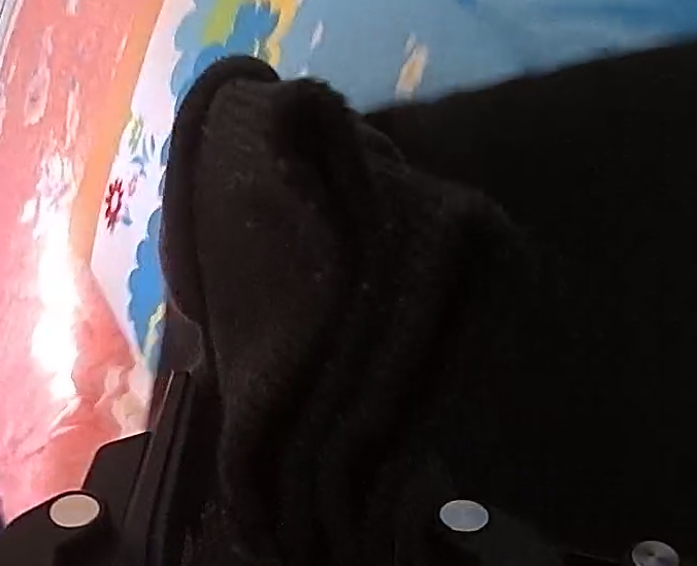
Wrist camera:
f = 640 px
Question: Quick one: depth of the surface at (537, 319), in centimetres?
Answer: 17

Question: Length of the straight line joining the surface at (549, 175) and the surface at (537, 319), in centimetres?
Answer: 4

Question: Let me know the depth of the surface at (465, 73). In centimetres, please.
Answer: 21

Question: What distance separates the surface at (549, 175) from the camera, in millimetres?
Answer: 176

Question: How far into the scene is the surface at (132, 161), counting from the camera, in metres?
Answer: 0.48

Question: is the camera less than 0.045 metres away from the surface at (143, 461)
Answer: no

